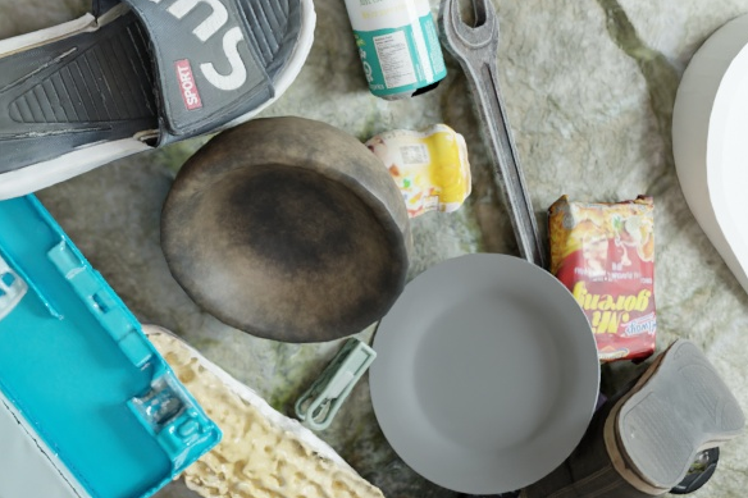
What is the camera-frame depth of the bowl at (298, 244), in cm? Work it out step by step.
Edges: (160, 229), (408, 229)
Actual size across the view ≈ 16.5 cm
Size in pixels = 408 − 160 = 248 px
Focal length ≈ 1180 px
Distance = focal length × actual size ÷ size in pixels = 1180 × 16.5 ÷ 248 = 78.5 cm
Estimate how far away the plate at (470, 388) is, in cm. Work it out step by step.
Edges: (484, 253), (484, 495)
Actual size across the view ≈ 18.0 cm
Size in pixels = 495 − 253 = 242 px
Distance = focal length × actual size ÷ size in pixels = 1180 × 18.0 ÷ 242 = 87.8 cm
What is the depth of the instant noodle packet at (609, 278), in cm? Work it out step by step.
Edges: (600, 202), (605, 361)
Actual size across the view ≈ 12.5 cm
Size in pixels = √((605 − 600)² + (361 − 202)²) = 159 px
Distance = focal length × actual size ÷ size in pixels = 1180 × 12.5 ÷ 159 = 92.8 cm
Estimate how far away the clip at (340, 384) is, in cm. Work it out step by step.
Edges: (362, 340), (304, 425)
Actual size across the view ≈ 7.7 cm
Size in pixels = √((362 − 304)² + (425 − 340)²) = 103 px
Distance = focal length × actual size ÷ size in pixels = 1180 × 7.7 ÷ 103 = 88.2 cm
